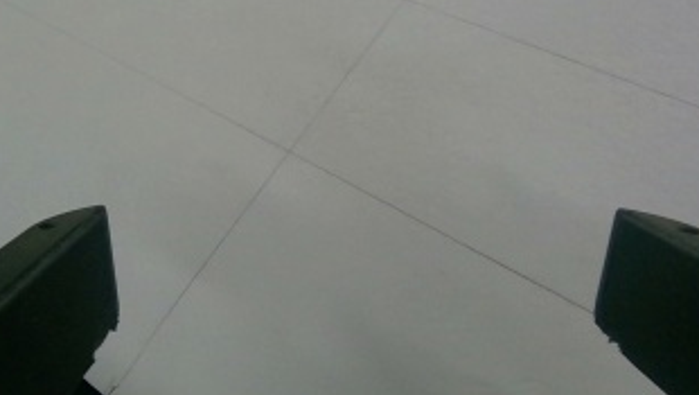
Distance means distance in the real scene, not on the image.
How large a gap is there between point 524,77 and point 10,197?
218mm

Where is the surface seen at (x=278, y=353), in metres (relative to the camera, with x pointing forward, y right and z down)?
(0.164, -0.024, 0.052)

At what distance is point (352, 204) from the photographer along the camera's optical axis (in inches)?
7.28

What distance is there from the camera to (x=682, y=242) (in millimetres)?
80

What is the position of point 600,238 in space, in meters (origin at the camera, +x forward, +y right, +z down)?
(0.175, 0.086, 0.014)

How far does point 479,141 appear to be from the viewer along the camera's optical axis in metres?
0.194

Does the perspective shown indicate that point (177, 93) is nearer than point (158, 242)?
No

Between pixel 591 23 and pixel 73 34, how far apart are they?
238mm

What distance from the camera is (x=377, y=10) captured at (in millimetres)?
224

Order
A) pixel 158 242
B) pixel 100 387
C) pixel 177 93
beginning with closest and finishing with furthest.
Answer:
pixel 100 387, pixel 158 242, pixel 177 93

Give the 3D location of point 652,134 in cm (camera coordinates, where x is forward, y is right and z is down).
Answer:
(19.1, 11.2, -2.3)

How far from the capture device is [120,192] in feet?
0.628

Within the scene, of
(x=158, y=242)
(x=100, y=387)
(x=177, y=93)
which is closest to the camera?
(x=100, y=387)

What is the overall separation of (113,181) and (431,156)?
0.128 meters

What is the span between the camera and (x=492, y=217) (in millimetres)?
180

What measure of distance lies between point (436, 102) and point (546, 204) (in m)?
0.058

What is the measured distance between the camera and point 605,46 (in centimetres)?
20.9

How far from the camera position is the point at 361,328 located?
0.545 ft

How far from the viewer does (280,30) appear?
223mm

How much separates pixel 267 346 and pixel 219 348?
1.7 cm

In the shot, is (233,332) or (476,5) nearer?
(233,332)

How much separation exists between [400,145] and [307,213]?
0.148 ft

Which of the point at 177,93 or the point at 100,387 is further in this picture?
the point at 177,93
